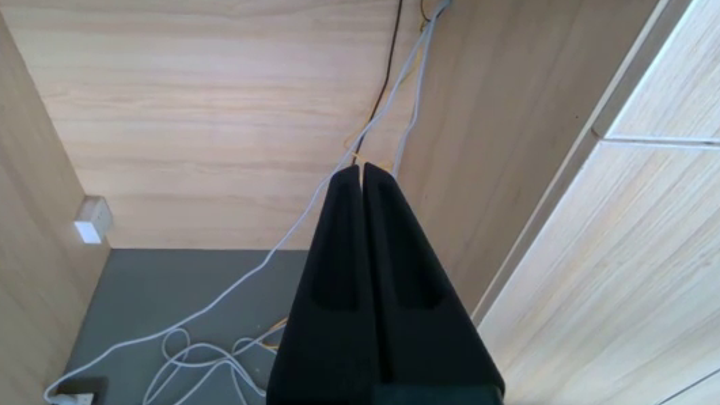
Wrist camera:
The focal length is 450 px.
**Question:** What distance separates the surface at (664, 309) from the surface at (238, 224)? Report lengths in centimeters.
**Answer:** 89.3 cm

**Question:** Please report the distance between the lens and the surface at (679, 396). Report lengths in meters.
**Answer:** 0.792 m

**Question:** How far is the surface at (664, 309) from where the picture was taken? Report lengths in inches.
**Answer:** 24.1 in

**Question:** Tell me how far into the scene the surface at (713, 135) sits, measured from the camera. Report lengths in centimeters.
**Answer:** 39.5 cm

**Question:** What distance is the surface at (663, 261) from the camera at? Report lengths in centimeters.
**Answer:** 53.2 cm

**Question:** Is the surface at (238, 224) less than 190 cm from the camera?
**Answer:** Yes

